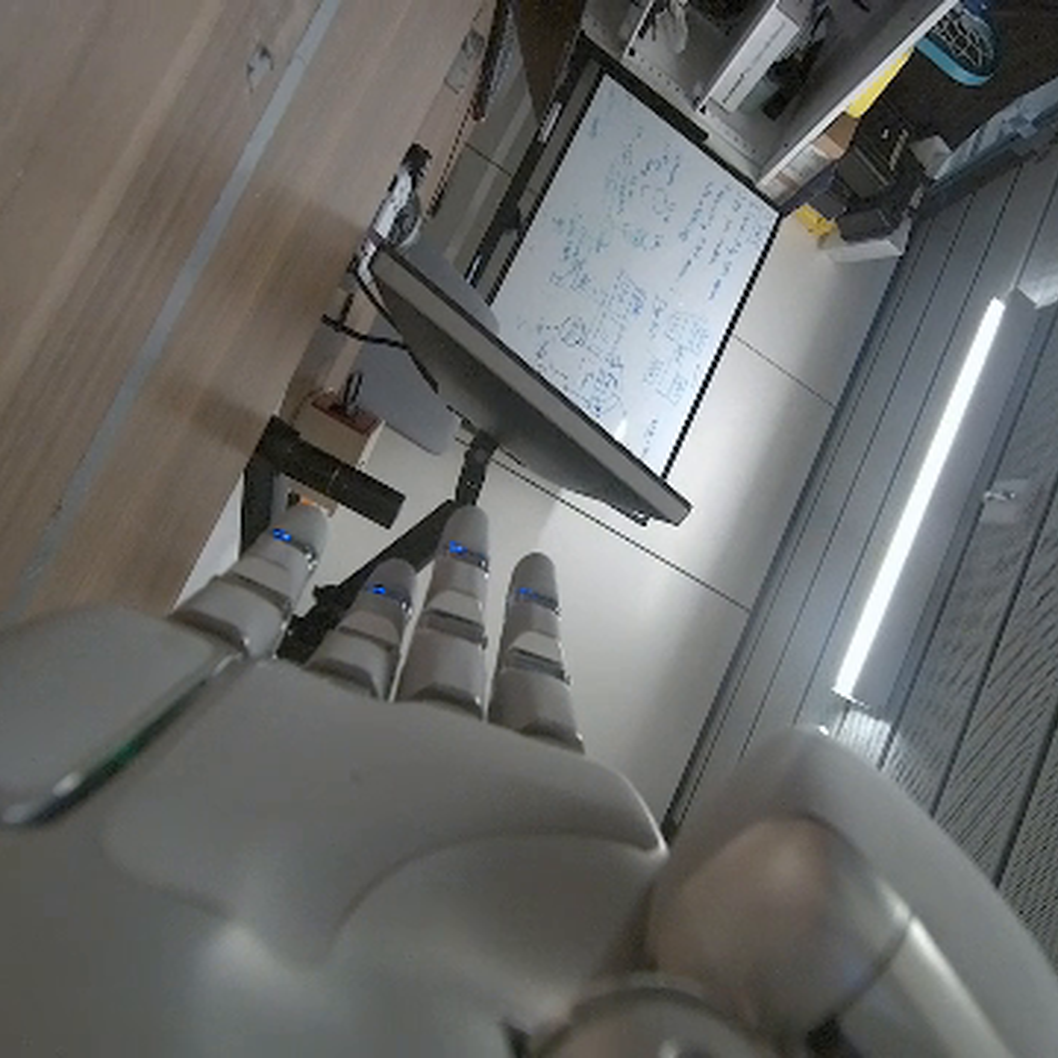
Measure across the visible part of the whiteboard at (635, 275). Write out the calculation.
True size ≈ 75.7 cm
Edge pixels: (529, 223), (729, 322)
Size in pixels = √((729 - 529)² + (322 - 223)²) = 223 px
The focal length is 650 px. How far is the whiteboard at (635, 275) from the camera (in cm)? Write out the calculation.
Distance from the camera = focal length × true size / size in pixels = 650 × 75.7 / 223 = 220.7 cm
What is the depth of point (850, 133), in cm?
214.0
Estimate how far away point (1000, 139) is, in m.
2.40
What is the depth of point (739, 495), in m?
2.61
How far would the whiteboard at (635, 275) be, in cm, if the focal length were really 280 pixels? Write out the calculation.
Distance from the camera = focal length × true size / size in pixels = 280 × 75.7 / 223 = 95.0 cm
